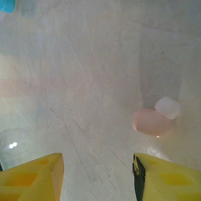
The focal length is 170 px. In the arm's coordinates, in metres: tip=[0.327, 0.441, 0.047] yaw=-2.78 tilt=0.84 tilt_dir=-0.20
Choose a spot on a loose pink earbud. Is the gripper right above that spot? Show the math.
Loose pink earbud: pixel (151, 122)
Spot straight below the gripper: (130, 147)
Offset right in the picture ≈ 0.016 m
Offset up in the picture ≈ 0.020 m
Picture right, in the arm's axes = (cos(yaw), sin(yaw)) = (cos(-2.78), sin(-2.78)) = (-0.935, -0.354)
Picture up, in the arm's axes = (-sin(yaw), cos(yaw)) = (0.354, -0.935)
Move = offset right × picture right + offset up × picture up = 0.016 × (-0.935, -0.354) + 0.020 × (0.354, -0.935) = (-0.008, -0.024) m
New position = tip + move = (0.327, 0.441) + (-0.008, -0.024) = (0.319, 0.417) m
Distance to move = √((-0.008)² + (-0.024)²) = 0.025 m
Lined up (within 0.02 m)? 0.025 ≥ 0.02, so no
